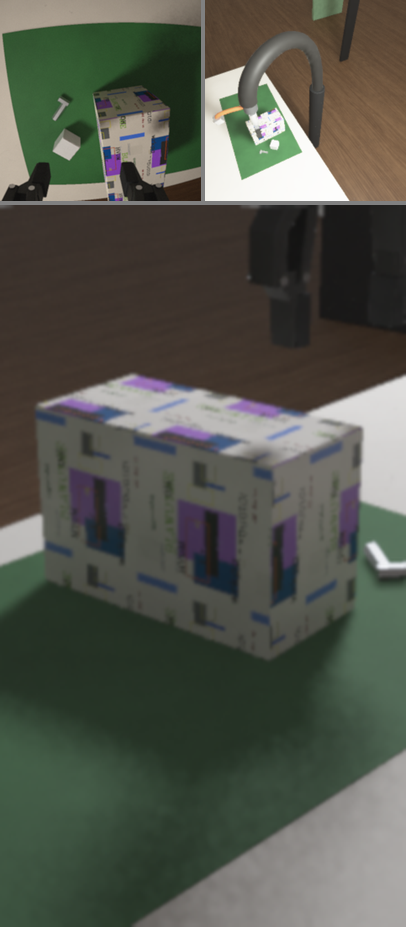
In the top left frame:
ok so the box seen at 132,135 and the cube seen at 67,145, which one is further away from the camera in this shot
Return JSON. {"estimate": "cube"}
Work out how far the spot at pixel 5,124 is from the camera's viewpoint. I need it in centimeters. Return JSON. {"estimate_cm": 27.6}
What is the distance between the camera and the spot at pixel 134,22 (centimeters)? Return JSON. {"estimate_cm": 24.7}
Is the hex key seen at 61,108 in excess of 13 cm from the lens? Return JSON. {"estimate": true}
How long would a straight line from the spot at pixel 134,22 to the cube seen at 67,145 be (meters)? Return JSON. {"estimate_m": 0.203}
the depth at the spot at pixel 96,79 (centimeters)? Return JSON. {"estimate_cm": 26.8}
